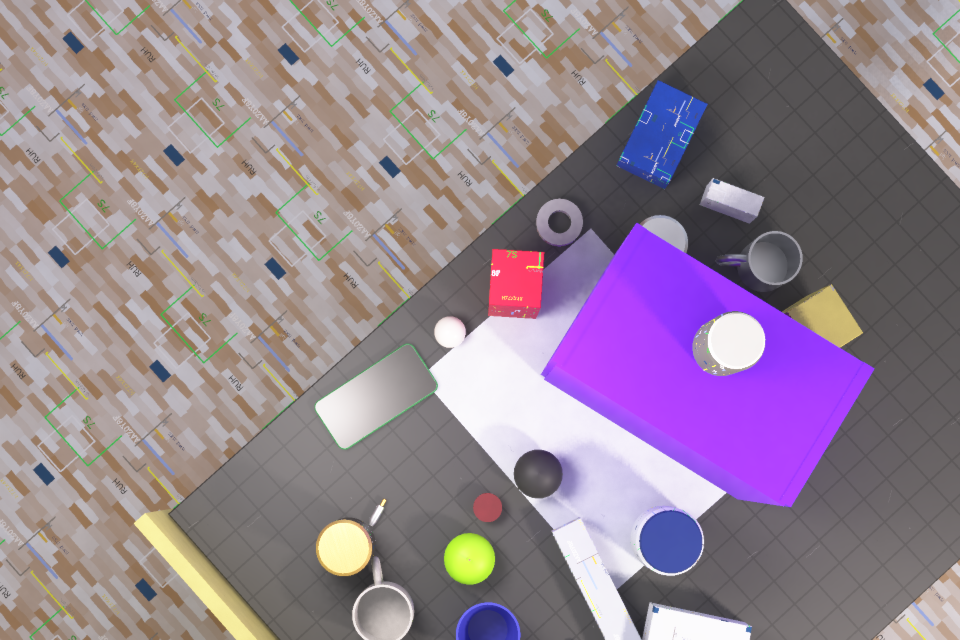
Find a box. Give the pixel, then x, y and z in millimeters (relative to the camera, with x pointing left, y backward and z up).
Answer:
(731, 201), at (-338, -2760, 159)

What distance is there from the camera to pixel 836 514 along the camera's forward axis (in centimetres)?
281.3

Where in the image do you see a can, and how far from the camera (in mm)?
[345, 546], 2698 mm

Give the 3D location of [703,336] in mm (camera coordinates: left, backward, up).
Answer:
(-249, -2289, -18)

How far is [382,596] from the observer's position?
2.799 metres

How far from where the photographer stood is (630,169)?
281.8 cm

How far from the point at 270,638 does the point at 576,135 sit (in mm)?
1347

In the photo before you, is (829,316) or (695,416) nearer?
(695,416)

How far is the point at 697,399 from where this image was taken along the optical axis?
7.877 feet

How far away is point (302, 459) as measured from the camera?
281.5cm

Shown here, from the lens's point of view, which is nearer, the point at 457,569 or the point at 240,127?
the point at 457,569

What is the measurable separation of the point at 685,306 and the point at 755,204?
1.310 ft

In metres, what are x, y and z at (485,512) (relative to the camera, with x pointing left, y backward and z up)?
(-0.007, -2.789, -0.261)

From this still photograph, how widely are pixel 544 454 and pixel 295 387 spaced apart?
3.518 feet

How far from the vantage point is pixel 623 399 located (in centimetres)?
240.1

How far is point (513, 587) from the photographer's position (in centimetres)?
280.4

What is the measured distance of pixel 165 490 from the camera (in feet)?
12.250

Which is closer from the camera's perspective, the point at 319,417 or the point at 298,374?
the point at 319,417

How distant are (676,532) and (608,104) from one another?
50.72 inches
